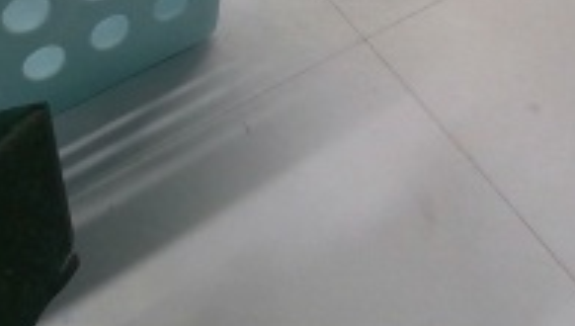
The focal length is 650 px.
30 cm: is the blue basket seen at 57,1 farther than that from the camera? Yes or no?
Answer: no
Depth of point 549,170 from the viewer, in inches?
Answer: 6.3 in.
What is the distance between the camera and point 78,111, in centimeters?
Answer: Around 15.5 cm.
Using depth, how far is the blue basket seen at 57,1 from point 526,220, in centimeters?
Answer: My estimate is 11.3 cm.
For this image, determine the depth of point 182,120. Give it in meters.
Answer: 0.157 m from the camera.
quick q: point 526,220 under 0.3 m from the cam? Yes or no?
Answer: yes
